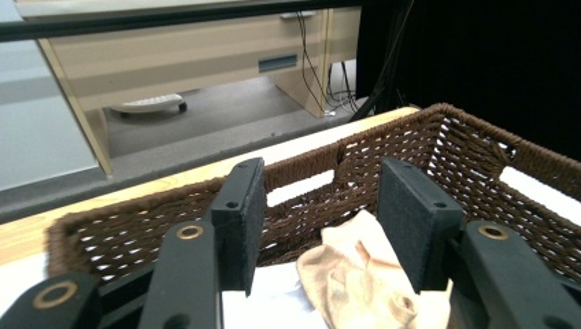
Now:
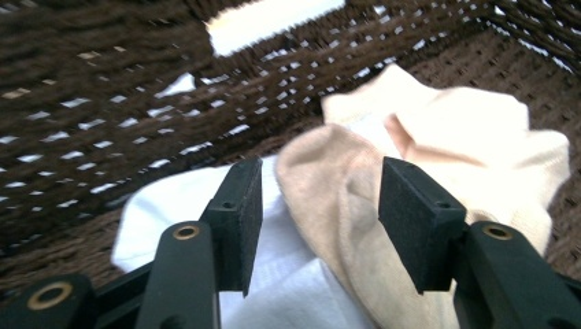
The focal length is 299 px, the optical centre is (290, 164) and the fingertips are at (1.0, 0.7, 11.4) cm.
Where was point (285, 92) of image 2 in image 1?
[300, 225]
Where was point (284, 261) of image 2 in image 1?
[297, 314]
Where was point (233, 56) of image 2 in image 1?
[275, 207]
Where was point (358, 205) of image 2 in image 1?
[336, 284]
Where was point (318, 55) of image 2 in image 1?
[319, 206]
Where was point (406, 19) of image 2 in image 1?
[367, 187]
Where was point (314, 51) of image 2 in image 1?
[316, 204]
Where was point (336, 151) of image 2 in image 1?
[327, 259]
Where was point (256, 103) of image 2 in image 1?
[284, 231]
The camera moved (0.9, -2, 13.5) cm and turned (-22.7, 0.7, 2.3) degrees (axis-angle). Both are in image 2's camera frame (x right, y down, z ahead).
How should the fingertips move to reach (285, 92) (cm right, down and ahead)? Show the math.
Match in image 1: (300, 225)
Lens distortion: small, but the point shifts too little to triangulate reliably
Depth ≈ 17.4 cm
Right of the camera = (x - centre x) × depth / focal length = (285 - 290) × 17.4 / 299 = -0.3 cm
Down from the camera = (y - centre y) × depth / focal length = (92 - 164) × 17.4 / 299 = -4.2 cm
From the fingertips = (right, down, depth) - fingertips = (-0.3, -4.2, 17.4) - (1.0, 0.7, 11.4) = (-1.3, -4.9, 6.0) cm
Between the fingers? no
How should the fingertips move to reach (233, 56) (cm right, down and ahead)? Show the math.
Match in image 1: (275, 207)
Lens distortion: small
With the camera's turn undone = (275, 207) rotated by (22.7, -0.7, -2.3) degrees = (270, 87)
Shift in x = 270 - 233 = 37 px
Pixels from centre = 270 - 290 = -20 px
Depth = (focal length × move right - pixels from centre × move ahead) / shift = (299 × 0.9 - (-20) × 13.5) / 37 = (269.1 - (-270)) / 37 = 539.1 / 37 = 14.6 cm
Right of the camera = (x - centre x) × depth / focal length = (233 - 290) × 14.6 / 299 = -2.8 cm
Down from the camera = (y - centre y) × depth / focal length = (56 - 164) × 14.6 / 299 = -5.3 cm
From the fingertips = (right, down, depth) - fingertips = (-2.8, -5.3, 14.6) - (1.0, 0.7, 11.4) = (-3.8, -6.0, 3.2) cm
Between the fingers? no
